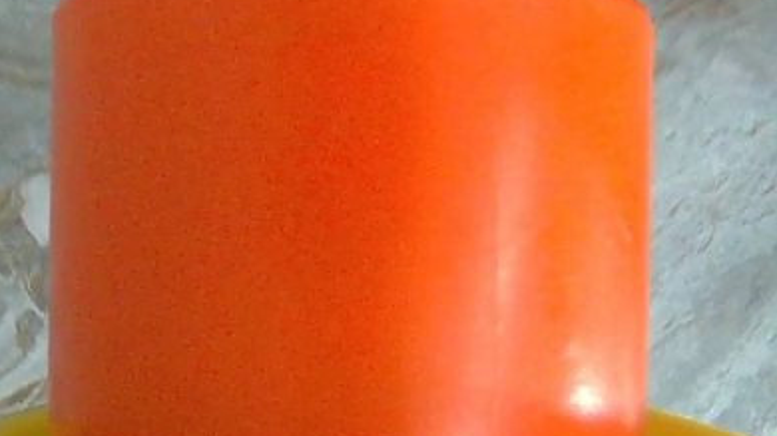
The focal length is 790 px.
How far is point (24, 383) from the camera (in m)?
0.203
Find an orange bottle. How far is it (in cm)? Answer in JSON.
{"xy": [343, 245], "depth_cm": 5.1}
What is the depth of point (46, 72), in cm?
21.9
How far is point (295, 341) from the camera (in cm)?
5.1
